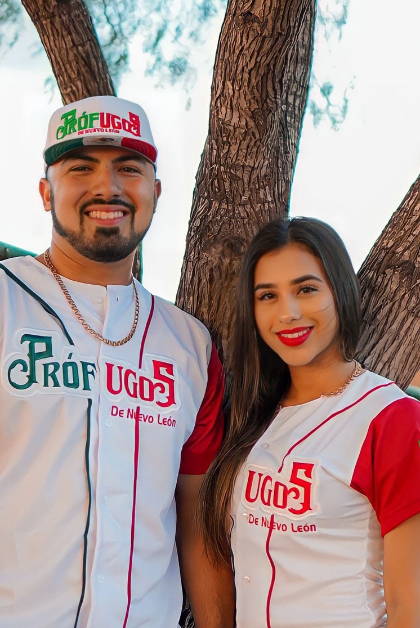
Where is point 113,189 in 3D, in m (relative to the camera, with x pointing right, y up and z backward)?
(-0.21, 0.26, -1.87)

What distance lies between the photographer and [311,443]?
5.31 ft

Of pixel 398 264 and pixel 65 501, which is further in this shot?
pixel 398 264

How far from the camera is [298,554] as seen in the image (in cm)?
156

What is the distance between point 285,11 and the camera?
242cm

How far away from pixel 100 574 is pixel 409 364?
106cm

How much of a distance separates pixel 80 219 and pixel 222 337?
655 millimetres

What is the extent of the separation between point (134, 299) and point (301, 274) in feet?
1.27

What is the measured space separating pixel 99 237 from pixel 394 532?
0.85 metres

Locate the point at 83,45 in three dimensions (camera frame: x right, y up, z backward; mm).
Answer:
(-419, 881, -2911)

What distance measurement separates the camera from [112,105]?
1.92 m

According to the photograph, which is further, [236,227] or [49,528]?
[236,227]

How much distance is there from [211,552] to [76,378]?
0.47 meters

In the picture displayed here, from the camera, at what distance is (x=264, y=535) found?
63.2 inches

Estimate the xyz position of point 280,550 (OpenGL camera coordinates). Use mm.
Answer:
(128, -429, -1575)

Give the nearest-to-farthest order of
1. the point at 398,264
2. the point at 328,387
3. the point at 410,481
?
the point at 410,481 → the point at 328,387 → the point at 398,264

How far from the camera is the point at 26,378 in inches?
64.2

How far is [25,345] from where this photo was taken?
1.66 meters

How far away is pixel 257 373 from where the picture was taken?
1.83 m

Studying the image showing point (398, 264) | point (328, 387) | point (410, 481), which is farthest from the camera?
point (398, 264)

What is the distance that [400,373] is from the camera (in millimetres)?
2277

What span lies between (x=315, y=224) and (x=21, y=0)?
164 cm
